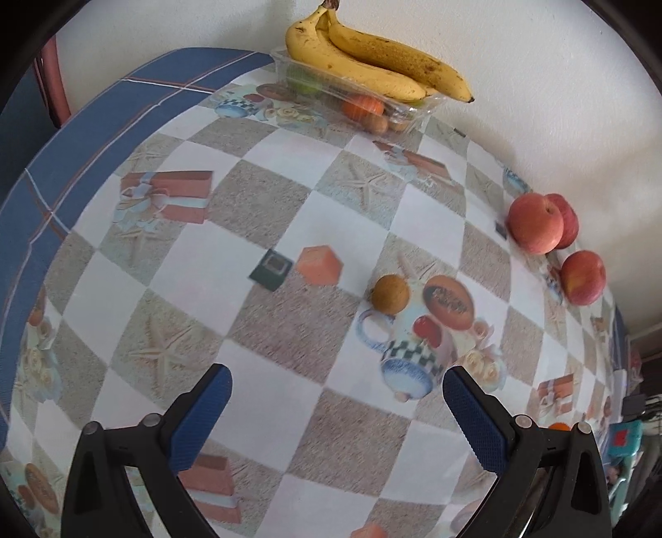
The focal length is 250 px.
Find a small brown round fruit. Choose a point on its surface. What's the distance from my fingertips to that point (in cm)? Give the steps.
Where the fingertips would meet: at (334, 357), depth ≈ 13.1 cm
Small brown round fruit: at (390, 294), depth ≈ 15.3 cm
Forward = object depth − fingertip depth = 15.3 − 13.1 = 2.2 cm
Right of the fingertips ≈ 3.4 cm
Down from the fingertips ≈ -3.3 cm
Total distance = √(forward² + right² + down²) = √(2.2² + 3.4² + (-3.3)²) = 5.2 cm
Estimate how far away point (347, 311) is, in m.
0.168
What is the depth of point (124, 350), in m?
0.122
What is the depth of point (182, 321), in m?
0.140
